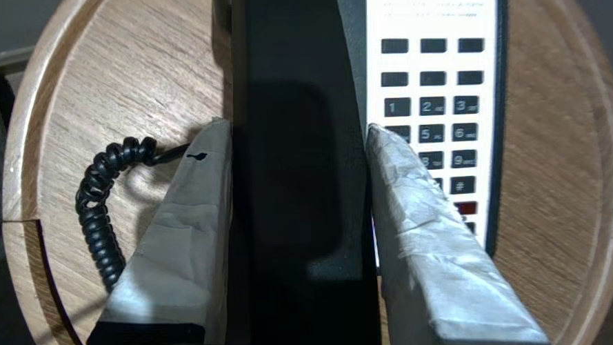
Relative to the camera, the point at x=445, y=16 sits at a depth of 252 mm.
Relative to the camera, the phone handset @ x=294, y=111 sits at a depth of 110 mm.
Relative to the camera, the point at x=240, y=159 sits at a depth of 104 mm.
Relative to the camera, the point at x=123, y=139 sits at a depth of 264 mm.
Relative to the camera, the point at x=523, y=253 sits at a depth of 330 mm.
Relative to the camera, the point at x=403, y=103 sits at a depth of 255 mm.
